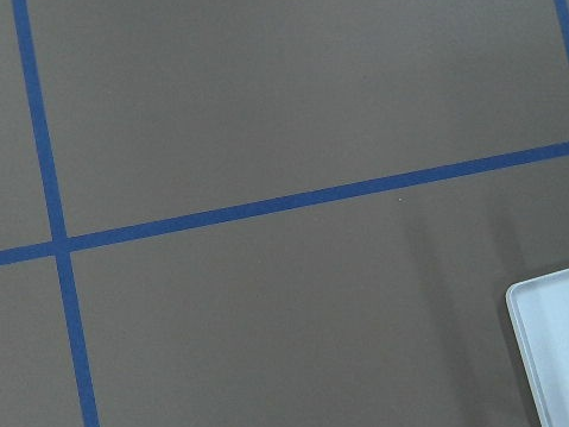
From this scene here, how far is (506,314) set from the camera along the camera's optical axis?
0.396m

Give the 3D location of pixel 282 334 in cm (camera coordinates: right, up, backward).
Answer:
(-0.2, -8.6, -38.9)

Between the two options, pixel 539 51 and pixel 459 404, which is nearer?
pixel 459 404

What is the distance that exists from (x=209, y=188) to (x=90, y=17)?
0.499 feet

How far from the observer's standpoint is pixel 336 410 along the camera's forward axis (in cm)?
38.4

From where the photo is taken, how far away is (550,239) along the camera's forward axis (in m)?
0.405

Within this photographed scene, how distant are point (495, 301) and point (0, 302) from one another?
0.350m

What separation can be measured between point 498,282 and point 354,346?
0.116 m

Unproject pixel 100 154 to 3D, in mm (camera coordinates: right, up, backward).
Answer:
(-131, 42, -400)

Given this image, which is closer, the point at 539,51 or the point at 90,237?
the point at 90,237

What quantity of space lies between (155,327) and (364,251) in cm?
15.7

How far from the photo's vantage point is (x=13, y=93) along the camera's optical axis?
1.324 ft

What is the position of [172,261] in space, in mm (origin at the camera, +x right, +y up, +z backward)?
(-79, -34, -393)

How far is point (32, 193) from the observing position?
0.395m

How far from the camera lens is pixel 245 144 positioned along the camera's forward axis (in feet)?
1.329

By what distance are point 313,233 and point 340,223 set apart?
21mm

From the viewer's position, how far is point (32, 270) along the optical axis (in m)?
0.388

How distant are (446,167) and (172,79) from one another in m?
0.210

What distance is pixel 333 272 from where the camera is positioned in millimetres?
396

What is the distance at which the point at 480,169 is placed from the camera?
0.409m
